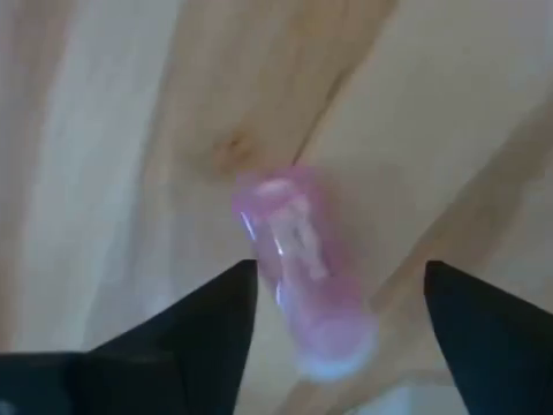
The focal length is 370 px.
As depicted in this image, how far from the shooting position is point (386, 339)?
0.475ft

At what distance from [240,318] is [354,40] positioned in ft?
0.233

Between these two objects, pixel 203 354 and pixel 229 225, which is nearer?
pixel 203 354

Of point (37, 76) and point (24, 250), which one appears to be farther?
point (24, 250)

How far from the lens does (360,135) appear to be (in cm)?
10.1

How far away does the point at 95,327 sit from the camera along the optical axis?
15.9 centimetres

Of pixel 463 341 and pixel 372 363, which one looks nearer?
pixel 463 341

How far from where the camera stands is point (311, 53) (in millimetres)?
91

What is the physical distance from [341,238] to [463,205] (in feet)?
0.126

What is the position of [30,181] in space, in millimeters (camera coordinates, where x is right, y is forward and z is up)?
(-76, 122, 8)

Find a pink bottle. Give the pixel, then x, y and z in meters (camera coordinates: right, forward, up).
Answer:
[304, 268], at (0.009, 0.118, -0.019)

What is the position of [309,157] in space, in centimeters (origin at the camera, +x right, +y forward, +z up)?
(0.9, 10.4, 1.4)

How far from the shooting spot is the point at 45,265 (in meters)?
0.142

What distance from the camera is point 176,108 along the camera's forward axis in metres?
0.103

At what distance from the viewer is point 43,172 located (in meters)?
0.119

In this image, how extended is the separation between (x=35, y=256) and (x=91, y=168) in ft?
0.158

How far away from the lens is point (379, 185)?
0.354 ft

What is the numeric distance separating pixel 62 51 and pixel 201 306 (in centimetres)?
7.4
